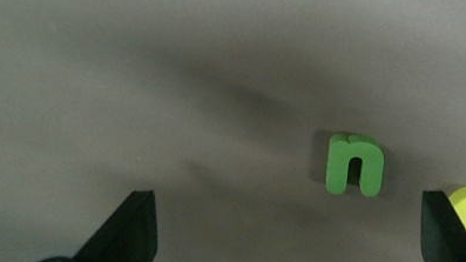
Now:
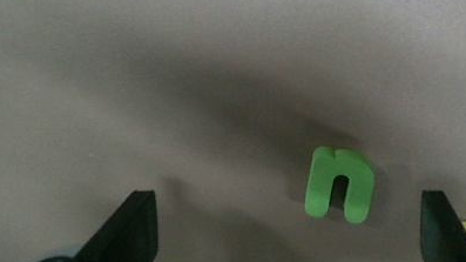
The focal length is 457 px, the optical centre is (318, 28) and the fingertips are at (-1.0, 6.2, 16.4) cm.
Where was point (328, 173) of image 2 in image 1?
[343, 156]
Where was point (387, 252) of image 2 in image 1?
[400, 219]
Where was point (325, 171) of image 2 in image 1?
[341, 155]
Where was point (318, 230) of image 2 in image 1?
[338, 204]
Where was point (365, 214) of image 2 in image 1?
[378, 188]
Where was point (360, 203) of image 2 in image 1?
[374, 180]
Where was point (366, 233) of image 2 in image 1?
[380, 204]
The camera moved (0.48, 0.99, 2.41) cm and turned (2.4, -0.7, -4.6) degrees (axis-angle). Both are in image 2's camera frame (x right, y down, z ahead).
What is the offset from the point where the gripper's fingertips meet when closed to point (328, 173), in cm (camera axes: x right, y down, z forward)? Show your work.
Match in image 1: (343, 156)
Lens distortion: small
Corrected for the turn = (343, 156) rotated by (-2.4, 0.7, 4.6) degrees = (338, 179)
Shift in x = 338 - 328 = 10 px
Pixels from centre = 338 - 318 = 20 px
Depth = (focal length * move right - pixels from centre * move ahead) / shift = (457 * 0.48 - 20 * 2.41) / 10 = (219.36 - 48.2) / 10 = 171.16 / 10 = 17.1 cm
Right of the camera = (x - centre x) * depth / focal length = (328 - 318) * 17.1 / 457 = 0.4 cm
Down from the camera = (y - centre y) * depth / focal length = (173 - 28) * 17.1 / 457 = 5.4 cm
From the fingertips = (right, down, depth) - fingertips = (0.4, 5.4, 17.1) - (-1.0, 6.2, 16.4) = (1.4, -0.8, 0.7) cm
Between the fingers? maybe
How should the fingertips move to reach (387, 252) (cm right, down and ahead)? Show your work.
Match in image 1: (400, 219)
Lens distortion: small
Corrected for the turn = (400, 219) rotated by (-2.4, 0.7, 4.6) degrees = (391, 249)
Shift in x = 391 - 387 = 4 px, too small to triangulate
Depth ≈ 17.3 cm
Right of the camera = (x - centre x) * depth / focal length = (387 - 318) * 17.3 / 457 = 2.6 cm
Down from the camera = (y - centre y) * depth / focal length = (252 - 28) * 17.3 / 457 = 8.5 cm
From the fingertips = (right, down, depth) - fingertips = (2.6, 8.5, 17.3) - (-1.0, 6.2, 16.4) = (3.6, 2.3, 0.9) cm
Between the fingers? no
